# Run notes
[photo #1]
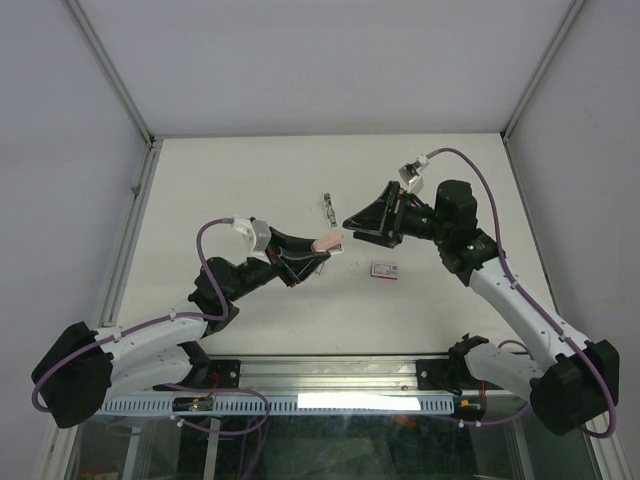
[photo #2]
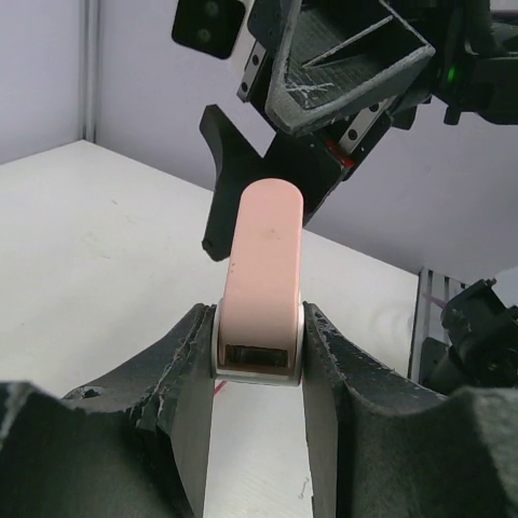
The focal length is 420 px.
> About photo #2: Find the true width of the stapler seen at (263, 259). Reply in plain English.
The stapler seen at (263, 259) is roughly 0.9 inches across.
